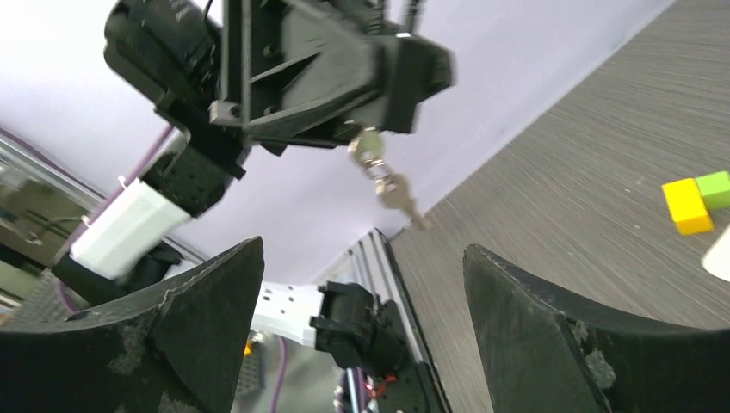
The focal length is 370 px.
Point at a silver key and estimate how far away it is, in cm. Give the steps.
Pixel: (366, 148)
Edge pixels: (354, 160), (381, 136)
Size in the image = sqrt((381 - 354)**2 + (160 - 136)**2) = 36 px
Actual size ~ 1.3 cm
Distance from the camera = focal length * actual size / size in the image = 370 * 1.3 / 36 = 13.4 cm
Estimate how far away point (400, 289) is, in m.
0.632
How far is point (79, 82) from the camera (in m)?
0.580
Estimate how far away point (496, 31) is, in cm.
64.2
